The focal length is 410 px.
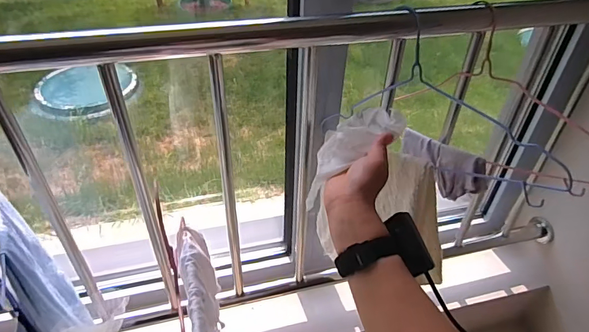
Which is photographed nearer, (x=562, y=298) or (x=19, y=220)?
(x=19, y=220)

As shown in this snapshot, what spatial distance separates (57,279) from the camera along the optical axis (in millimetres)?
681

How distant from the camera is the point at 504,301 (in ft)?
3.681

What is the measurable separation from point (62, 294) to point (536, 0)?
3.442ft

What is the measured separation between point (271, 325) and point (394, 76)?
60.6cm

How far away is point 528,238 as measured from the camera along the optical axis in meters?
0.979

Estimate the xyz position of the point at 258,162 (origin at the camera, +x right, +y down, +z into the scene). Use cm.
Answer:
(-25.0, -2.2, 281.4)

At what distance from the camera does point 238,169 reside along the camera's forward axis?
9.067ft

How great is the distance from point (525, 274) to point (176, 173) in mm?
2087

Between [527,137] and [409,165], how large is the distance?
0.469 m

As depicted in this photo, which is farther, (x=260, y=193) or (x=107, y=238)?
(x=260, y=193)

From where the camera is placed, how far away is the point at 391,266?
41.7 centimetres

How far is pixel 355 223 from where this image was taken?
16.87 inches

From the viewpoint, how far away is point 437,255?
27.40 inches

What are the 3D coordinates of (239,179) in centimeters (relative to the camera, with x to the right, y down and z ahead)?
(-34.1, 8.4, 254.0)

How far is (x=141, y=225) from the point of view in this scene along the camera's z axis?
2.080 meters

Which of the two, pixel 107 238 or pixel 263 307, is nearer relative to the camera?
pixel 263 307

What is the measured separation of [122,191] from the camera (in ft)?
8.245

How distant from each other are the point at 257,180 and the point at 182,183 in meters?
0.460

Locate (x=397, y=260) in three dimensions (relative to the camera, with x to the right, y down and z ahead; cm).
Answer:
(10.8, 9.9, 42.5)

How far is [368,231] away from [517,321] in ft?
3.033

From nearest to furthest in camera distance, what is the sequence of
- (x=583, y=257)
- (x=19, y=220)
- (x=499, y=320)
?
1. (x=19, y=220)
2. (x=583, y=257)
3. (x=499, y=320)

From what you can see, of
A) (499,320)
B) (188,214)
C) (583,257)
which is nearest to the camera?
(583,257)
